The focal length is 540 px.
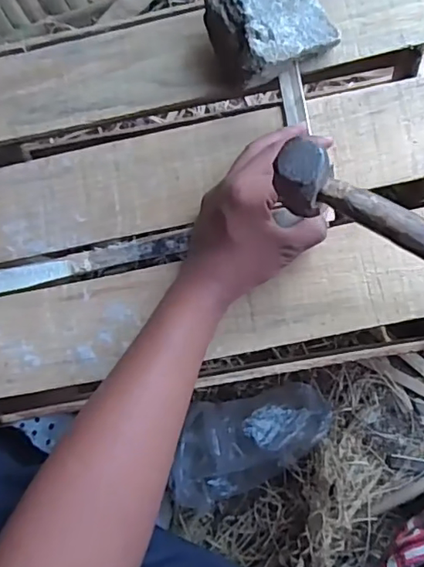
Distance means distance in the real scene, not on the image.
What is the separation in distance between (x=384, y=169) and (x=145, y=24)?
0.282 meters

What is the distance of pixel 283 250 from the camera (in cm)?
44.0

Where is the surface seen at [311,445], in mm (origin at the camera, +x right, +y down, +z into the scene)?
(137, 217, 739)

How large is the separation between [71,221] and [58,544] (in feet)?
0.933

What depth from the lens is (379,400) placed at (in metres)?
0.771

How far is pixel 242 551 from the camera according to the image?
0.771 meters

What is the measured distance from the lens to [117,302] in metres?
0.499

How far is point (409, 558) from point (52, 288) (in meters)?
0.431

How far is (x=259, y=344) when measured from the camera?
467mm

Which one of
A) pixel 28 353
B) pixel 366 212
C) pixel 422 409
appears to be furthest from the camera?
pixel 422 409

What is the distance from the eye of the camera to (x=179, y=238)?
0.490 meters

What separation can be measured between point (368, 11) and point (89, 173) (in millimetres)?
303

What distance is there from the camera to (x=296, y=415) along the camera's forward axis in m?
0.713

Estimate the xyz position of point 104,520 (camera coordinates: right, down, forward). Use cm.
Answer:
(-6.4, 14.3, 34.9)

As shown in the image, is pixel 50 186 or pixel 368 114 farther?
pixel 50 186

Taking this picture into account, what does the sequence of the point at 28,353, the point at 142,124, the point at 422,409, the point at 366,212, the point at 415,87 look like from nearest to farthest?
the point at 366,212, the point at 415,87, the point at 28,353, the point at 422,409, the point at 142,124

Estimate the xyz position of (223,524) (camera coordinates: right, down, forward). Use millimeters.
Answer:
(19, 333, 783)

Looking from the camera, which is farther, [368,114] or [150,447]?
[368,114]

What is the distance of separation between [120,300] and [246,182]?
16.5cm

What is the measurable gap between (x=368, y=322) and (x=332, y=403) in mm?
351

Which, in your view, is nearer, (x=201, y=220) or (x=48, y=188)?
(x=201, y=220)

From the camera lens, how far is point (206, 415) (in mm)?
743

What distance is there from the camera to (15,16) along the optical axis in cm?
84.2
